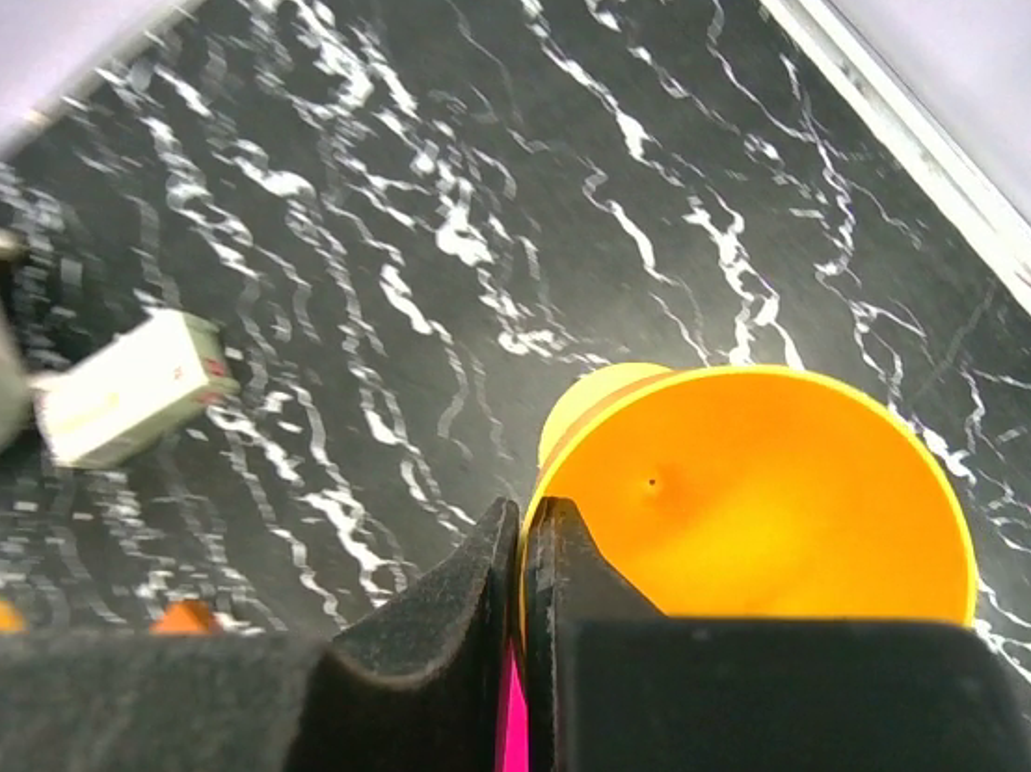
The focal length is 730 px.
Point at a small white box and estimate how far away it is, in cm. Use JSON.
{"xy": [142, 386], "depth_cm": 45.8}
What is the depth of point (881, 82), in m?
0.431
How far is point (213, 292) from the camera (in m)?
0.498
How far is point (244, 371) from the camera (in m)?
0.485
